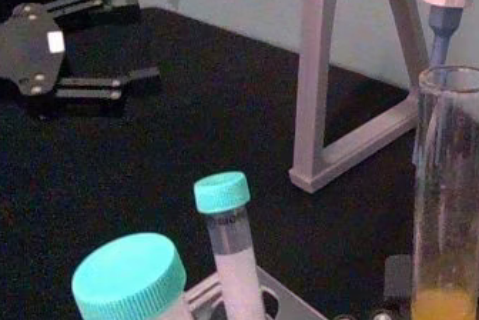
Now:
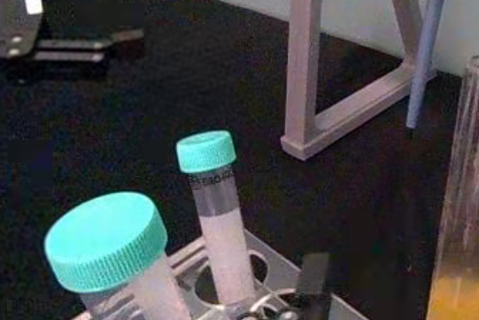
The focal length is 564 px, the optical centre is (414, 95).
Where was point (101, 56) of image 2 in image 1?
[119, 93]
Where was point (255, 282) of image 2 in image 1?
[267, 318]
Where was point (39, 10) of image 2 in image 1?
[61, 49]
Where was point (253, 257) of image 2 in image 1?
[265, 294]
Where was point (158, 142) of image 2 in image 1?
[175, 178]
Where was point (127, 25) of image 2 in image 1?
[143, 60]
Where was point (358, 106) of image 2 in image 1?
[365, 139]
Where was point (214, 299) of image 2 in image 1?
out of view
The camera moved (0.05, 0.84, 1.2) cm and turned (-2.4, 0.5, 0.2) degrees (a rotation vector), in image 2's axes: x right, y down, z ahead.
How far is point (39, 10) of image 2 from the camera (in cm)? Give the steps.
Match in image 1: (61, 49)
Lens distortion: too large to triangulate
Estimated depth ≈ 33.9 cm
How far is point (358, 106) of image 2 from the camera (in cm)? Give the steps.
Match in image 1: (365, 139)
Lens distortion: small
With the camera's turn undone = (365, 139) rotated by (2.4, -0.5, -0.2) degrees = (360, 115)
Parallax in y = 115 − 106 = 9 px, too small to triangulate
Estimated depth ≈ 46.1 cm
